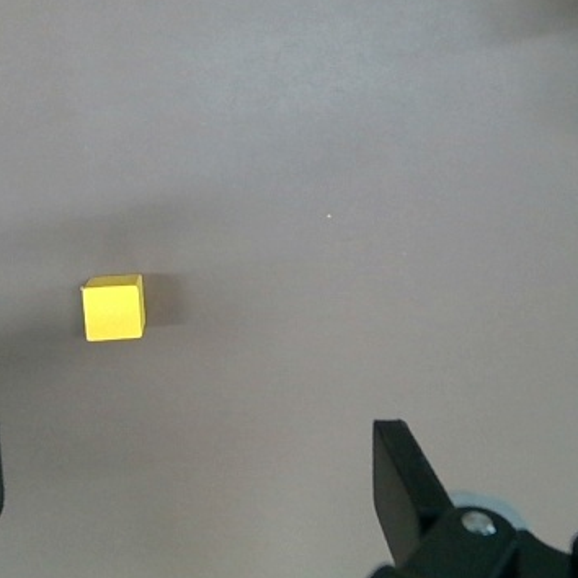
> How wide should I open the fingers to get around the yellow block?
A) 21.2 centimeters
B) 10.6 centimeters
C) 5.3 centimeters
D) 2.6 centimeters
C
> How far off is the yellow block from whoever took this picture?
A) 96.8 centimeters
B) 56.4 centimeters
B
